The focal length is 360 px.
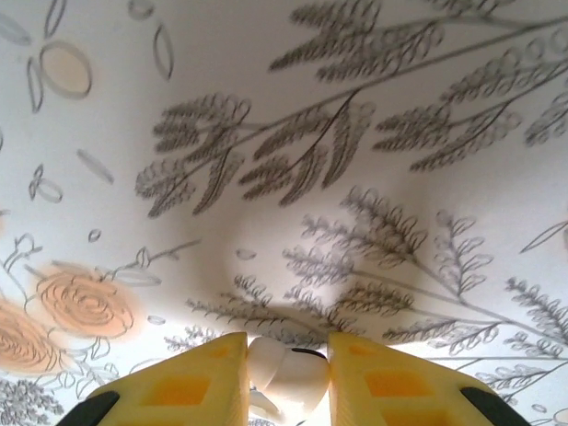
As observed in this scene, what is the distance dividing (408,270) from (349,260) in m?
0.013

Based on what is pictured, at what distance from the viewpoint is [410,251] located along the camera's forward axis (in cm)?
7.5

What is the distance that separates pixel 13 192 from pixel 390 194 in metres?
0.081

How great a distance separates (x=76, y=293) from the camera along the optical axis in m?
0.096

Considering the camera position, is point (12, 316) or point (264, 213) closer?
point (264, 213)

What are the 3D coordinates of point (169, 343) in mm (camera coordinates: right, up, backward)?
(-33, -38, -104)

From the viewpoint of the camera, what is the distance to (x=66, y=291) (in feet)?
0.316

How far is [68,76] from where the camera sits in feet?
0.206

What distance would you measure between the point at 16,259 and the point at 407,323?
0.330 ft

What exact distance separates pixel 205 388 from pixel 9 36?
7.3cm

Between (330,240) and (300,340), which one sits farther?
(300,340)

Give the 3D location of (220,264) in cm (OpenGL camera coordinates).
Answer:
(-1.5, -1.2, -8.4)

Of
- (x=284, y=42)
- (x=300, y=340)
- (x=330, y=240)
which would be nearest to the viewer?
(x=284, y=42)

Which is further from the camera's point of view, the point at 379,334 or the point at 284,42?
the point at 379,334

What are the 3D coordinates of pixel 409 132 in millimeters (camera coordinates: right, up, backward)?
(21, 14, -61)

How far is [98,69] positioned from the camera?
0.061 metres

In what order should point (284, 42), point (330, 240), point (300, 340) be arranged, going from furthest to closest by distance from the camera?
point (300, 340)
point (330, 240)
point (284, 42)

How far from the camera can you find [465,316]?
3.27 inches

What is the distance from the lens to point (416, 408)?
5.8cm

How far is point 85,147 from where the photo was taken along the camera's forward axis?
71 millimetres

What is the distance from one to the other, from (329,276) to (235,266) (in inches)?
0.85

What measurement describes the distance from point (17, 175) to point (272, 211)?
5.6cm

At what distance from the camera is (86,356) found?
4.47 inches
